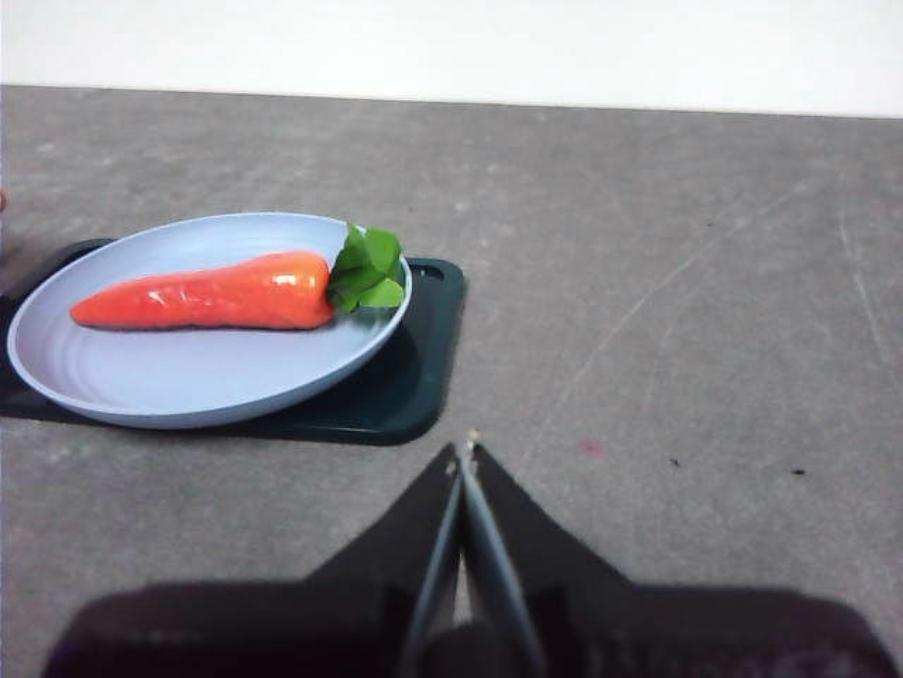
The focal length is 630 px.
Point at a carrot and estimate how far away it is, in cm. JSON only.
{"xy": [280, 290], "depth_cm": 33.0}
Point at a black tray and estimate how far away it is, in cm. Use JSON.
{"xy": [390, 401], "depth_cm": 30.9}
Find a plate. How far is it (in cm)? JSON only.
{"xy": [179, 377], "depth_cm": 31.9}
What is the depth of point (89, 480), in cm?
27.8
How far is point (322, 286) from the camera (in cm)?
33.3
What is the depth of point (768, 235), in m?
0.461
